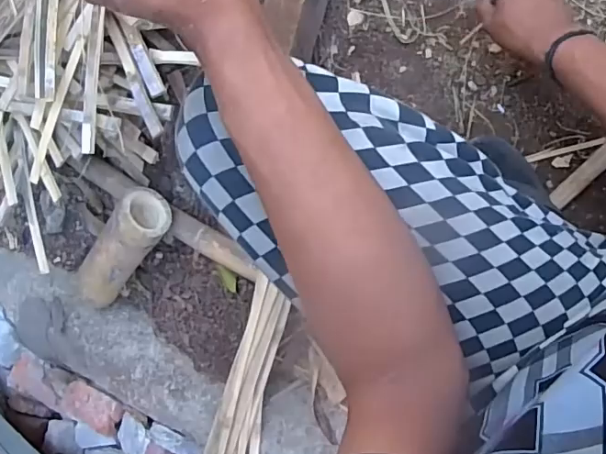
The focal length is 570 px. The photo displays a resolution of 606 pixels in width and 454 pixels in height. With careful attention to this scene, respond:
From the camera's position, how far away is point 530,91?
60.3cm

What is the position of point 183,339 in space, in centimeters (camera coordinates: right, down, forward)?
(-19.8, 18.6, 89.9)

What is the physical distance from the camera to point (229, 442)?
2.585ft

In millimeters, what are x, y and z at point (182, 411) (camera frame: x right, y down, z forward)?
(-199, 293, 851)

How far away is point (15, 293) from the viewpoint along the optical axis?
1.05 metres

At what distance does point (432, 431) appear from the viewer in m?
0.34

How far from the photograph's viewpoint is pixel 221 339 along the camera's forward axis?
2.812ft

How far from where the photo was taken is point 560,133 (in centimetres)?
59.0

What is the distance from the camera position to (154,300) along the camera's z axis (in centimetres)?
93.9

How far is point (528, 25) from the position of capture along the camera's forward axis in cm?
44.2

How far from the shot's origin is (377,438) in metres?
0.34

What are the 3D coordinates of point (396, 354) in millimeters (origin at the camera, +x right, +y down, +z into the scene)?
(55, 81, 346)
